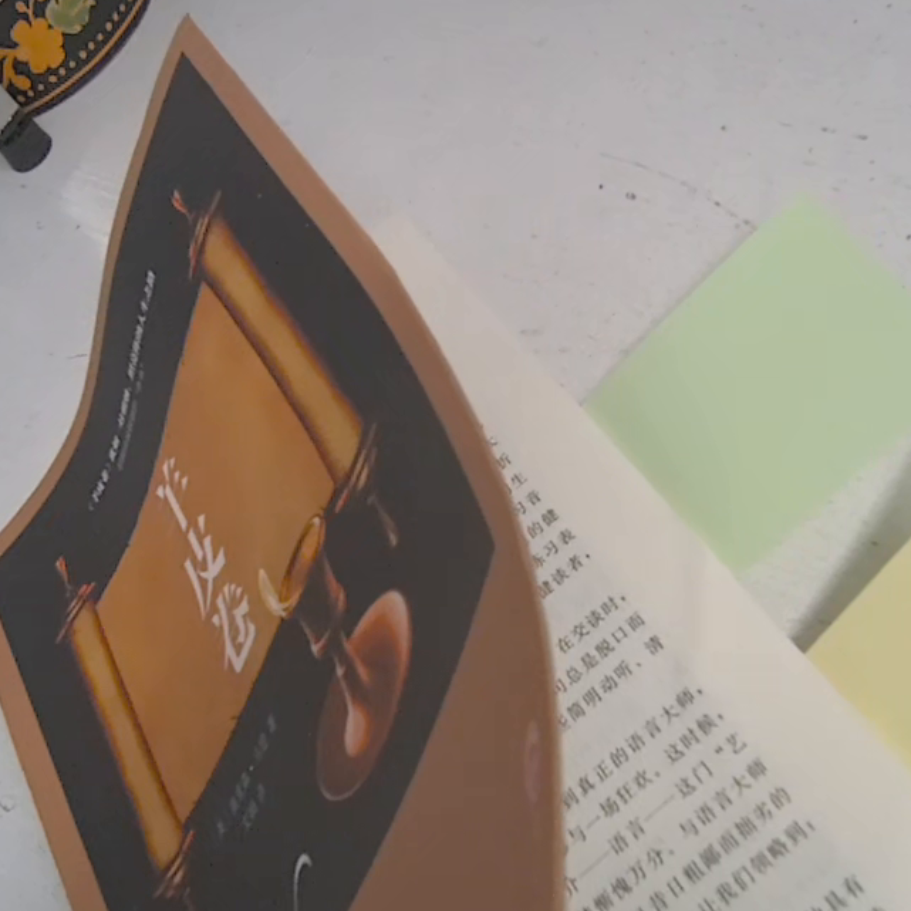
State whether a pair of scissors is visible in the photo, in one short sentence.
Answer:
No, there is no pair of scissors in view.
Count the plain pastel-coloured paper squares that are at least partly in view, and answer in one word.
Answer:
Two
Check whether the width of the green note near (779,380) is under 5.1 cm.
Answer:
no
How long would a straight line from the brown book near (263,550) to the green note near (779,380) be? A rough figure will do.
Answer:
11 cm
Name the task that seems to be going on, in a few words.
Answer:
Opening or closing a book
